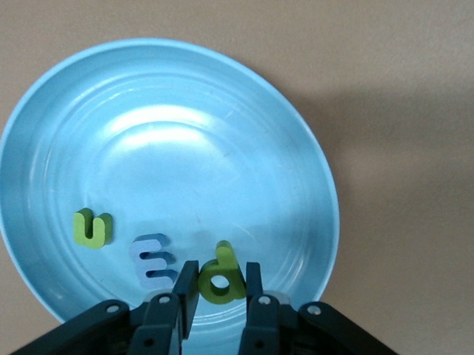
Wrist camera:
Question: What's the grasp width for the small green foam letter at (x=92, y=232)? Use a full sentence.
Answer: The real width of the small green foam letter at (x=92, y=232) is roughly 2.4 cm.

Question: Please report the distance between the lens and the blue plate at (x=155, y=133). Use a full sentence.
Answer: From the lens, the blue plate at (x=155, y=133) is about 17.0 cm away.

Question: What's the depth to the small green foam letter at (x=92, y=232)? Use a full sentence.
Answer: From where the picture was taken, the small green foam letter at (x=92, y=232) is about 18.9 cm away.

